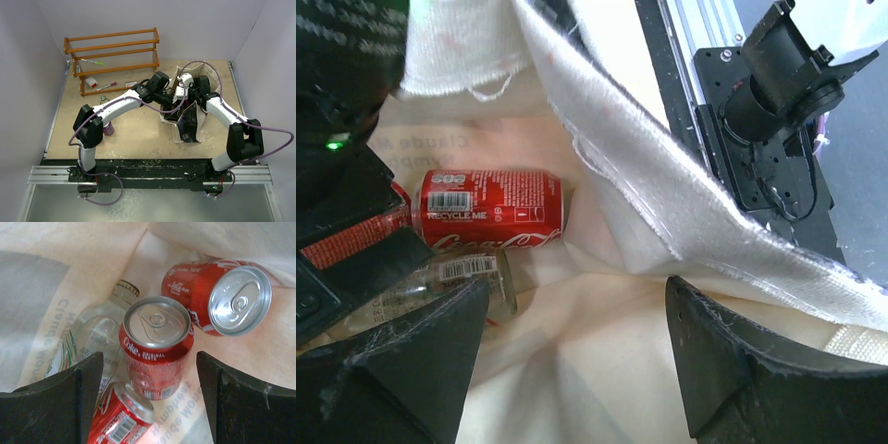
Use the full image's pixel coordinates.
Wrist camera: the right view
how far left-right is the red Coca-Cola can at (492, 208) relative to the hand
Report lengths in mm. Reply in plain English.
70 mm left.
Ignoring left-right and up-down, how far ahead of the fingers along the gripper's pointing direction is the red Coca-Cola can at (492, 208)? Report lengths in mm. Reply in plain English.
112 mm in the pointing direction.
